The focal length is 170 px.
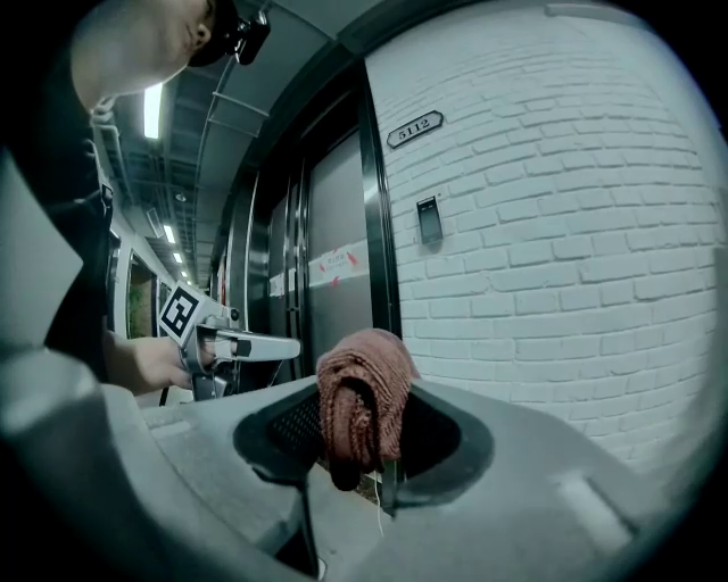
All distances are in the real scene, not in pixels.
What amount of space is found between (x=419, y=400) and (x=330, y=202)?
1371mm

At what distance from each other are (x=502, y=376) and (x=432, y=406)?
526 mm

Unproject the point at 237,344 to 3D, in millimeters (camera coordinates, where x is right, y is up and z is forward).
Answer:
(-153, -64, 171)

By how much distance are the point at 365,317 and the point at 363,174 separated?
713 mm

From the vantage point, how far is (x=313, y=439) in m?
0.072

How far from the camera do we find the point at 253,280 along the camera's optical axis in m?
1.884

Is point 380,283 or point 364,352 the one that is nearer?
point 364,352

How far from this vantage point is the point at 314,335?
1.258 m

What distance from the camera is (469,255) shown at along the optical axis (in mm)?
467

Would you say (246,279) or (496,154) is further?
(246,279)

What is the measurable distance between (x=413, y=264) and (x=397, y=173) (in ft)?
1.298

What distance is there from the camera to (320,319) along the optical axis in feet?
3.980

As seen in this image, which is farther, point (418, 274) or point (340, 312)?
point (340, 312)

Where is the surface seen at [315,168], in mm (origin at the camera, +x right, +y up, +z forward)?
(-481, 1157, 1395)

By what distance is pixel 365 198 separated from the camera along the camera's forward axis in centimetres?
67.3

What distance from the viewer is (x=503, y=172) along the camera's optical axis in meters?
0.383

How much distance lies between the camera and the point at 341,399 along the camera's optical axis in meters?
0.070

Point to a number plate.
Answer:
(413,130)
